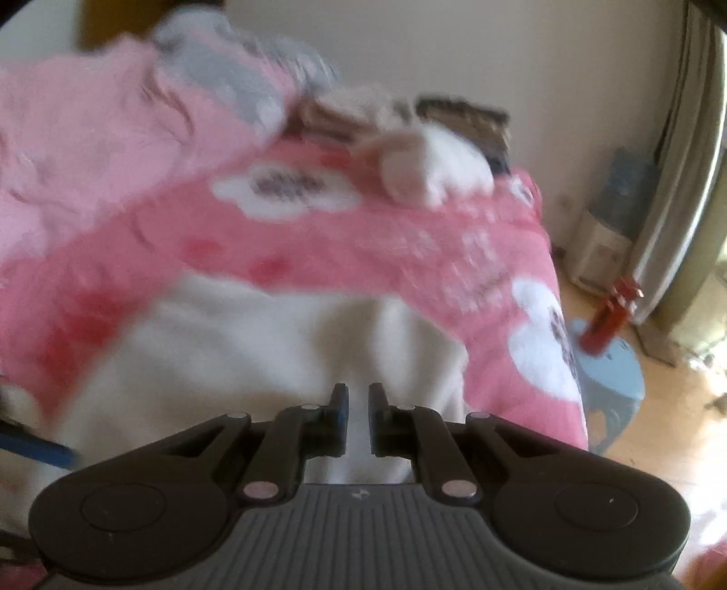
Which is the more faraway one, point x=243, y=571 or point x=556, y=419?

Point x=556, y=419 is the farther one.

which is deeper point x=648, y=227 or point x=513, y=107

Point x=513, y=107 is further.

Of point x=545, y=101 and point x=358, y=81, is the latter farther from the camera? (yes/no)

yes

